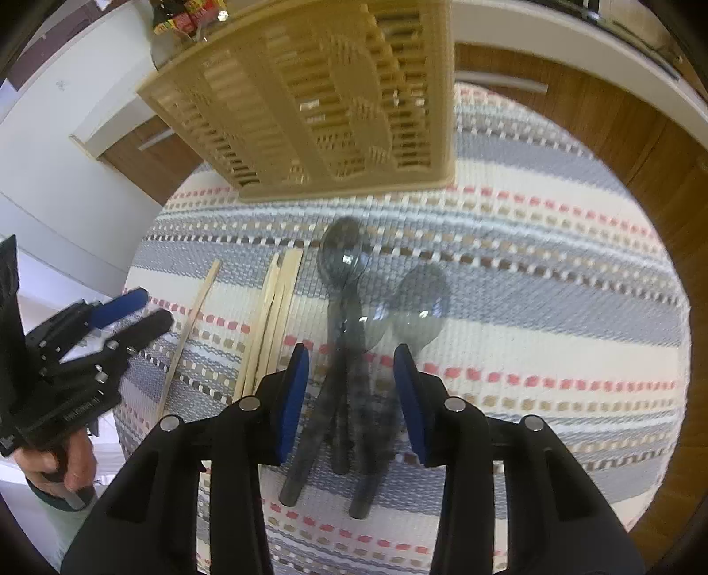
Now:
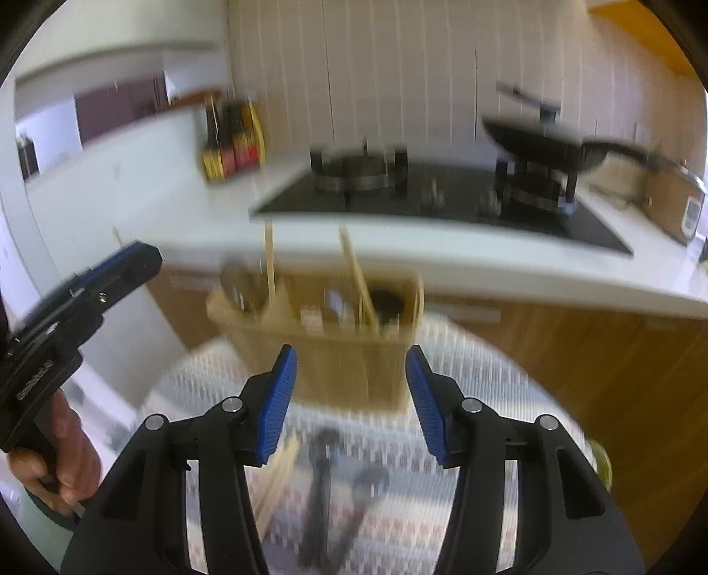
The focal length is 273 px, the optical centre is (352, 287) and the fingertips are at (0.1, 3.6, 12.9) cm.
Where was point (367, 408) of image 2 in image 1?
[397, 187]
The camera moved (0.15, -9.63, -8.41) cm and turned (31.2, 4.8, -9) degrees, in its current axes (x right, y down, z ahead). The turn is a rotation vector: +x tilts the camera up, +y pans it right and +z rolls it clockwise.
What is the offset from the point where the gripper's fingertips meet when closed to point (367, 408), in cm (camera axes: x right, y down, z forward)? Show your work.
Match in image 1: (397, 187)
Lens distortion: too large to triangulate
Estimated depth ≈ 27.2 cm
Right of the camera ≈ 1.6 cm
Down from the camera ≈ 12.9 cm
From the fingertips = (right, down, depth) - fingertips = (1.6, 12.9, 27.2) - (0.1, 3.6, 12.9) = (1.5, 9.3, 14.3) cm
Would closing now pinch that exact spot? no
